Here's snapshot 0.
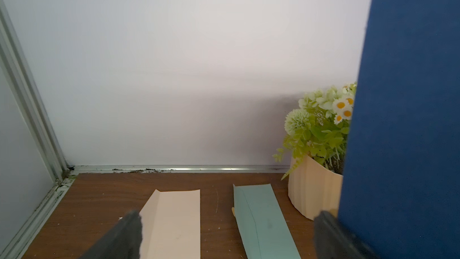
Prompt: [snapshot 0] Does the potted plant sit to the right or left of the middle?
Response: Right.

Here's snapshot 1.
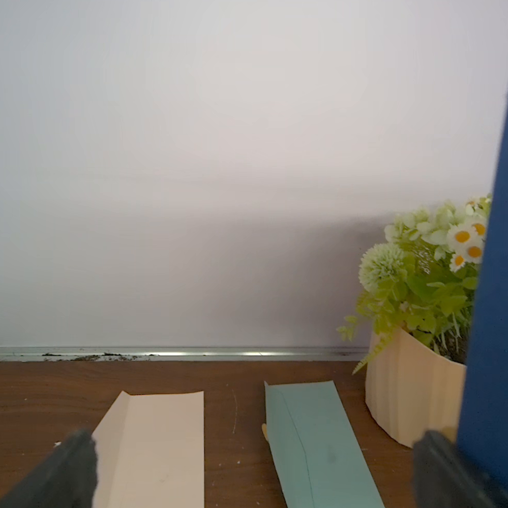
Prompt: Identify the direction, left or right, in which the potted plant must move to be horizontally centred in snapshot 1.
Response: Left.

